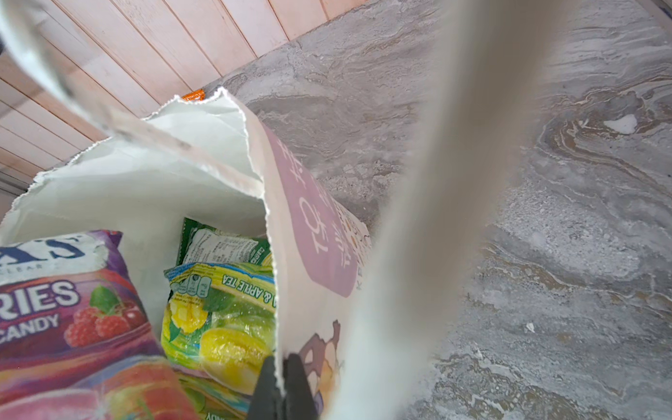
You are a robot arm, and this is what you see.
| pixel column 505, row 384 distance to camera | 30.0 centimeters |
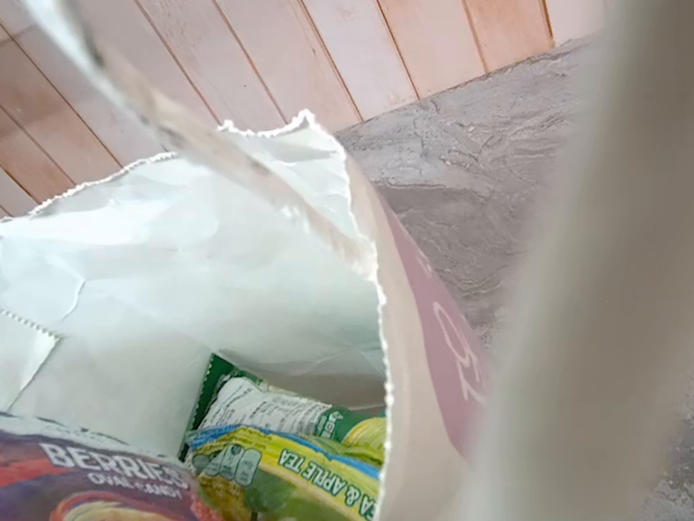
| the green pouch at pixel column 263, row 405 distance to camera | 23.9 centimeters |
